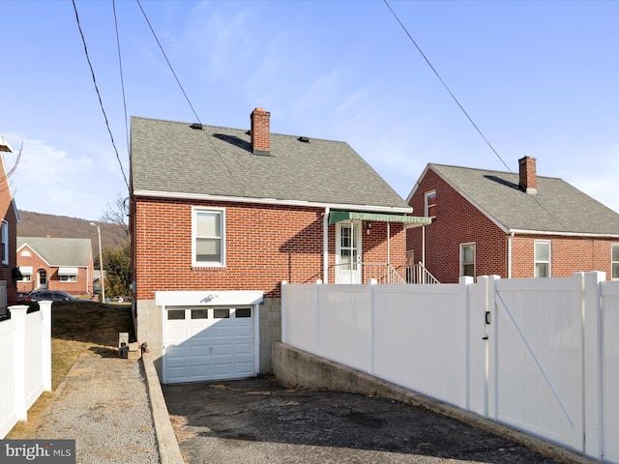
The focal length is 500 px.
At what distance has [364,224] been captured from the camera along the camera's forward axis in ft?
56.8

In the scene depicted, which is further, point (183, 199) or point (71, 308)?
point (71, 308)

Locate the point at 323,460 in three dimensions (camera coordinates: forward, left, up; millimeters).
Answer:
(6109, -170, -2779)

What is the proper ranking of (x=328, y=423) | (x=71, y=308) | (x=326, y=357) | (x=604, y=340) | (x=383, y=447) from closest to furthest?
1. (x=604, y=340)
2. (x=383, y=447)
3. (x=328, y=423)
4. (x=326, y=357)
5. (x=71, y=308)

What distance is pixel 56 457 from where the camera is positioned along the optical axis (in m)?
6.04

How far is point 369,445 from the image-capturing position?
6.52 m

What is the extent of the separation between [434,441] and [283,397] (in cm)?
524

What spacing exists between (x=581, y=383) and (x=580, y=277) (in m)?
1.17

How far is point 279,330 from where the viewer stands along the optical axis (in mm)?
16062

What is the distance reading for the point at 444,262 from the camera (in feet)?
77.7

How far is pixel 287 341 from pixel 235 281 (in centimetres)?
246

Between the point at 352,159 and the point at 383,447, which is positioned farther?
the point at 352,159

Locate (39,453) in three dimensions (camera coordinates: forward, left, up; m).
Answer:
(6.06, 3.26, -2.68)

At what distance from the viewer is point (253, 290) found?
51.9 ft

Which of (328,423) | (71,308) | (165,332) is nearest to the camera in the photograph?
(328,423)

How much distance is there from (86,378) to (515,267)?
1625 centimetres

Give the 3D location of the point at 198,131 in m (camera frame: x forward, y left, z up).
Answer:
(19.20, 4.23, 3.82)

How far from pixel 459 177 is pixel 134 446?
20845 millimetres

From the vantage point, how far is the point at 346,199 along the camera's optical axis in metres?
17.2

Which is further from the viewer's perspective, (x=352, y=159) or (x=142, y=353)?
(x=352, y=159)

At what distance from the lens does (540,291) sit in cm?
620

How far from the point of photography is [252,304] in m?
15.8

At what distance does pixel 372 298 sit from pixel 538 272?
13.7 meters
